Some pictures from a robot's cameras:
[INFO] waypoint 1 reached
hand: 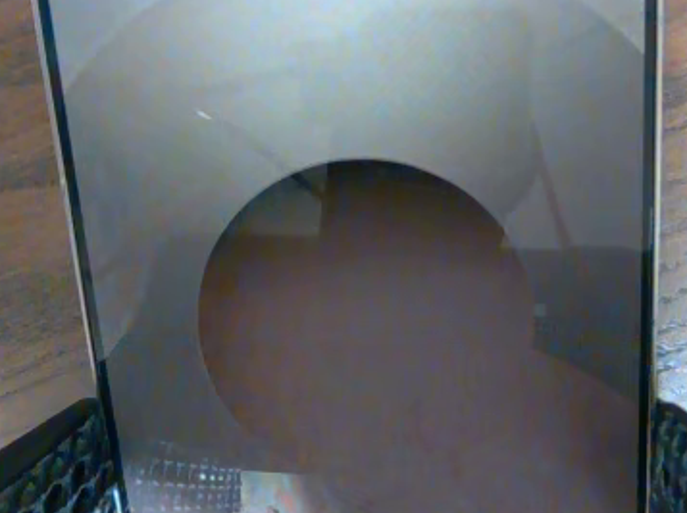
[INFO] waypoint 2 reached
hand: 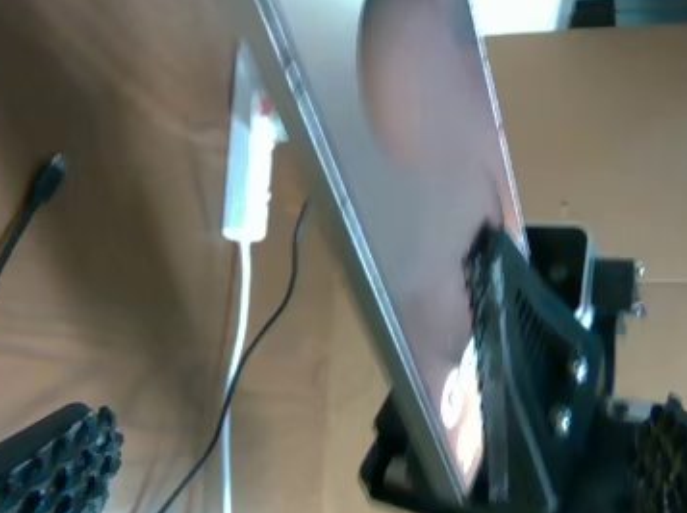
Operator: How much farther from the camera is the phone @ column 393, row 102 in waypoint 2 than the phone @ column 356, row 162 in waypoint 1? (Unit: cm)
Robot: 6 centimetres.
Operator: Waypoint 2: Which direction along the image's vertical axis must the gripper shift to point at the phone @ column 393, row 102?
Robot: Up.
